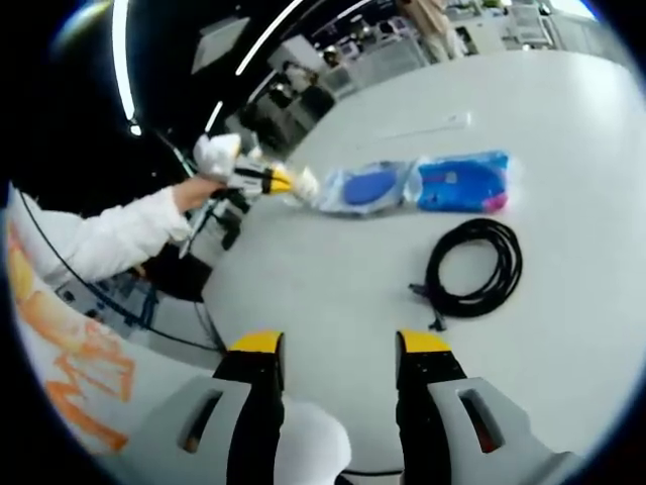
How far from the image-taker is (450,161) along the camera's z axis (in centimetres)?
24.5

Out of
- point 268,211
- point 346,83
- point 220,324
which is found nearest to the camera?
point 220,324

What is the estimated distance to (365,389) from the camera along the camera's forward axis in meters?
0.181

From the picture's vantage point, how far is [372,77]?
888 mm

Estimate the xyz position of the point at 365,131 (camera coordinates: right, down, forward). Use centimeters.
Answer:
(8.8, -29.3, 54.1)

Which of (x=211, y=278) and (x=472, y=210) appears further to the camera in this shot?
(x=211, y=278)

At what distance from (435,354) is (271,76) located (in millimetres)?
4713

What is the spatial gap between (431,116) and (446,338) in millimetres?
446

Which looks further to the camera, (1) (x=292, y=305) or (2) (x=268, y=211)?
(2) (x=268, y=211)

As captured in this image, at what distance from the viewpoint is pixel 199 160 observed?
0.923 feet

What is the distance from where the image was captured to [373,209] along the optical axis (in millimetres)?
321

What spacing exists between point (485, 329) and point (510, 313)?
2.9 cm

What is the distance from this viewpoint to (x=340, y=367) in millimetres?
214

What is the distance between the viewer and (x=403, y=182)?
0.315 meters

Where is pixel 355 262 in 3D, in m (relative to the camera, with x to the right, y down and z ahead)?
(0.030, 0.035, 0.299)

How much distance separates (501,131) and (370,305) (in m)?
0.352

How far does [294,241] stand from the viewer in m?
0.434
